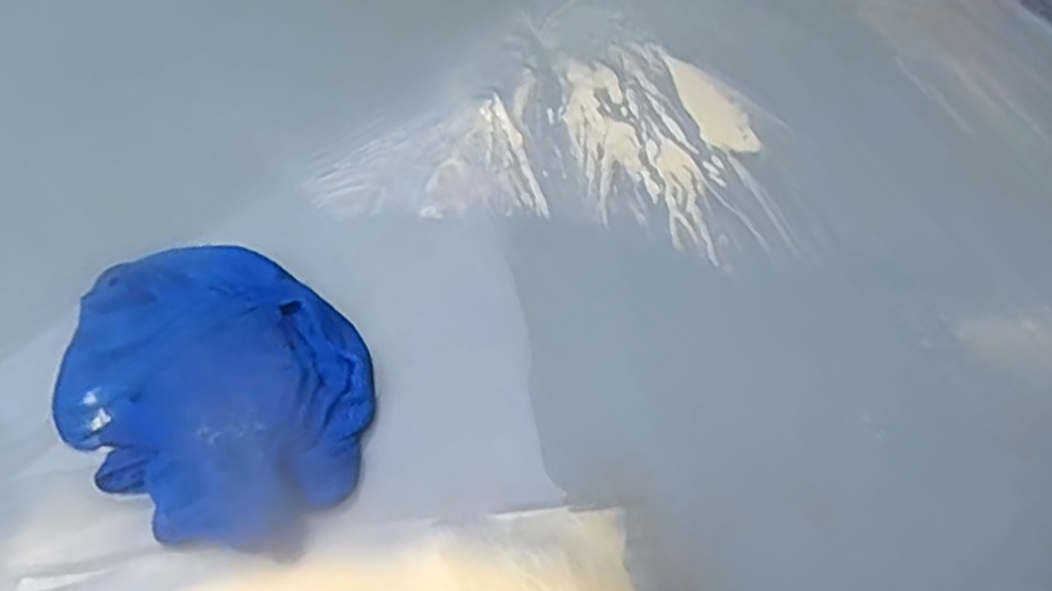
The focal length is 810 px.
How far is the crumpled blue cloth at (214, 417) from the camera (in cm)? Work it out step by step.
Edges: (51, 400), (376, 400)
Real span ~ 17.4 cm
Span in pixels = 376 - 51 = 325 px
Depth = focal length * real span / span in pixels = 810 * 17.4 / 325 = 43.4 cm
